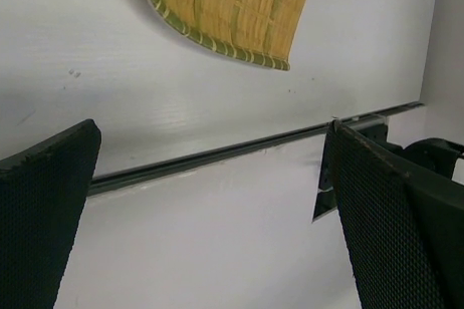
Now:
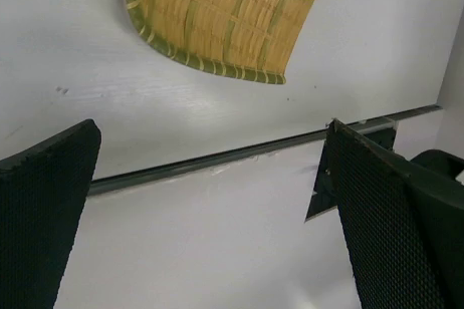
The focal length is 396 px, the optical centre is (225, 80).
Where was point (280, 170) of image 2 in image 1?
[287, 165]
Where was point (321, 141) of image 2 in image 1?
[323, 137]
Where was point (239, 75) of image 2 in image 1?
[249, 58]
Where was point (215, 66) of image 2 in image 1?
[226, 48]
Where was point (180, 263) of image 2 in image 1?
[196, 268]
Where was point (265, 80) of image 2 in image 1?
[272, 65]
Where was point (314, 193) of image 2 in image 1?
[320, 190]
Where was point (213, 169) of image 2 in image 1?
[224, 162]
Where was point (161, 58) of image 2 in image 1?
[172, 40]
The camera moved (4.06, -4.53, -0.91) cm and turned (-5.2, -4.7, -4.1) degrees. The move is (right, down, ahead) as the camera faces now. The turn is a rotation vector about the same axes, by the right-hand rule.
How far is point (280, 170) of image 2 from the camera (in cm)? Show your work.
Same point in image 1: (287, 165)
Lens distortion: small
Corrected for the turn = (287, 165) rotated by (5.2, 4.7, 4.1) degrees = (315, 134)
Parallax in y = 134 − 170 = -36 px
Pixels from centre = 134 − 80 = 54 px
Depth = (focal length × move down − pixels from centre × move ahead) ÷ parallax = (396 × (-4.53) − 54 × (-0.91)) ÷ (-36) = (-1793.88 − (-49.14)) ÷ (-36) = -1744.74 ÷ (-36) = 48.5 cm
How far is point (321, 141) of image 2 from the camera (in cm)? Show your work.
Same point in image 1: (323, 137)
Lens distortion: small
Corrected for the turn = (323, 137) rotated by (5.2, 4.7, 4.1) degrees = (354, 110)
Parallax in x = 354 − 321 = 33 px
Pixels from centre = 354 − 225 = 129 px
Depth = (focal length × move right − pixels from centre × move ahead) ÷ parallax = (396 × 4.06 − 129 × (-0.91)) ÷ 33 = (1607.76 − (-117.39)) ÷ 33 = 1725.15 ÷ 33 = 52.3 cm
